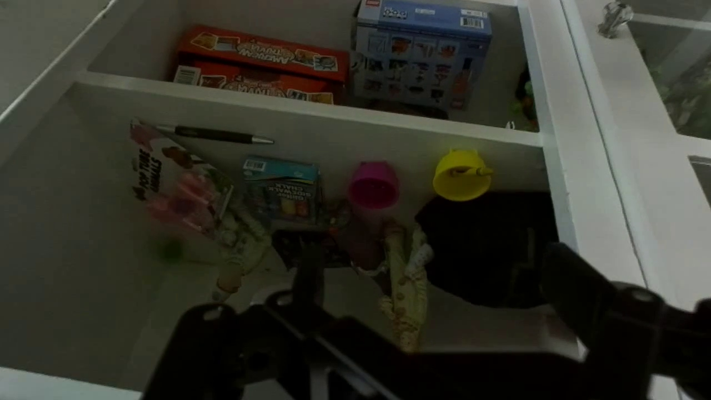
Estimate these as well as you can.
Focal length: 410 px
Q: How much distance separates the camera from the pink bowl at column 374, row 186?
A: Close to 46.3 centimetres.
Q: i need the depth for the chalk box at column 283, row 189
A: 49.0 centimetres, roughly.
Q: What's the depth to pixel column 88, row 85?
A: Maybe 43.8 centimetres.
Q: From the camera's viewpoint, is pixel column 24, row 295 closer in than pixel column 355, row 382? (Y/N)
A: N
